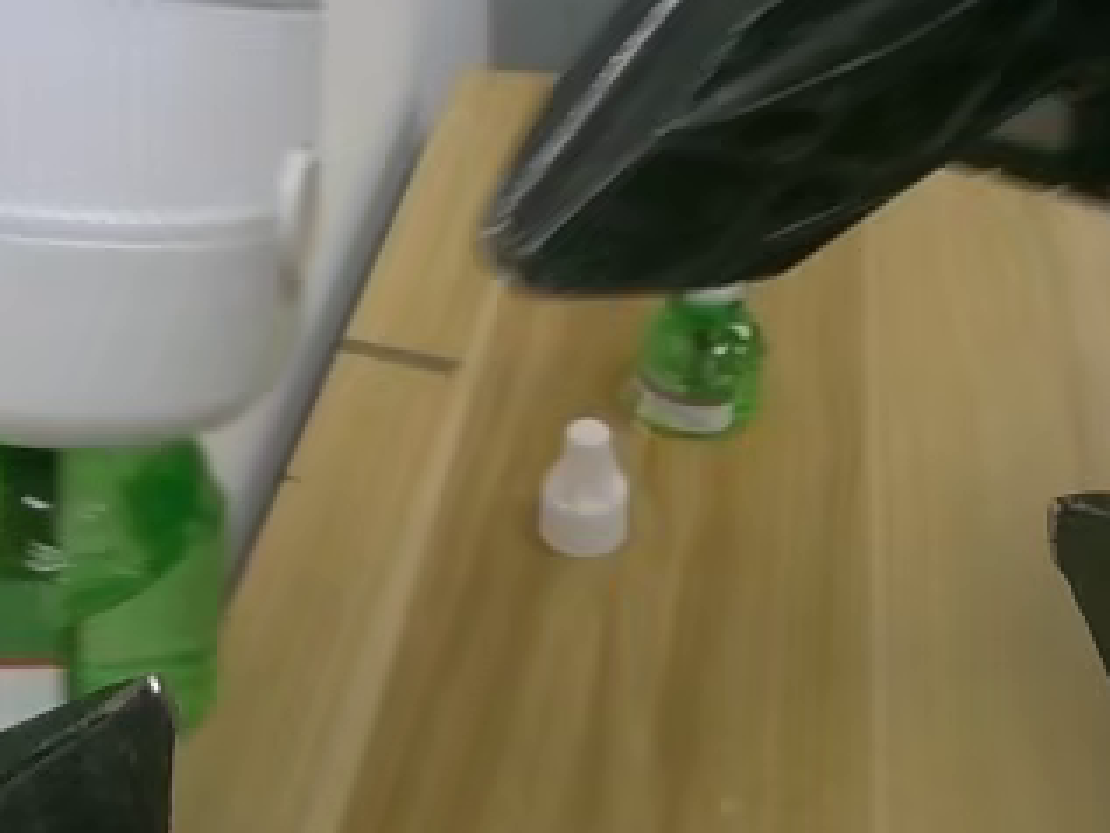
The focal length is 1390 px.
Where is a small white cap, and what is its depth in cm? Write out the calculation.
Position in the image: (583, 488)
Opposite edges: (583, 418), (583, 558)
Size in the image = 558 - 418 = 140 px
Actual size ~ 4.2 cm
Depth = focal length * actual size / size in the image = 1390 * 4.2 / 140 = 41.7 cm
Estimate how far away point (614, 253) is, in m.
0.123
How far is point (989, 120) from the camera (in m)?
0.140
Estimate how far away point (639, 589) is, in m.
0.411
